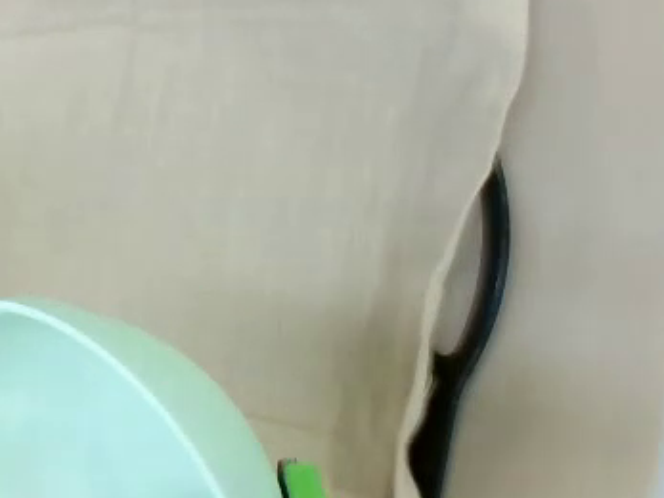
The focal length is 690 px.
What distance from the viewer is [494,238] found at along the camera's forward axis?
0.943 ft

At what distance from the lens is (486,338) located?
28.4cm

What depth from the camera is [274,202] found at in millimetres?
331

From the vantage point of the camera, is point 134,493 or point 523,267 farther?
point 523,267

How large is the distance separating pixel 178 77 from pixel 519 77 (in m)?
0.169

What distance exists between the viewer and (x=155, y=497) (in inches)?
6.27

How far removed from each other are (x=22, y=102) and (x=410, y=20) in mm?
216

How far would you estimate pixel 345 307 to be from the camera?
0.322 meters

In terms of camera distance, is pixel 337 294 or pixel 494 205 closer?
pixel 494 205

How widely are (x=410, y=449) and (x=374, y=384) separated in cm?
3.5

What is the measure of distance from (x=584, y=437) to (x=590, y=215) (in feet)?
0.342

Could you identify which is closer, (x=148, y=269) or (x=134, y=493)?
(x=134, y=493)

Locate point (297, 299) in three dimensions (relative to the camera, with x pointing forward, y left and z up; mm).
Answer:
(324, 16, -24)

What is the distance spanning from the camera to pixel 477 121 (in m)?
0.305

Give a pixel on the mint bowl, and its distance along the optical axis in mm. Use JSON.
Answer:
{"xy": [60, 472], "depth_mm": 165}

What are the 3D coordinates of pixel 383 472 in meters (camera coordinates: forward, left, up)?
(0.312, -0.025, -0.103)

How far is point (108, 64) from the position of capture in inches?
13.87

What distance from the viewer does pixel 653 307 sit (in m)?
0.306
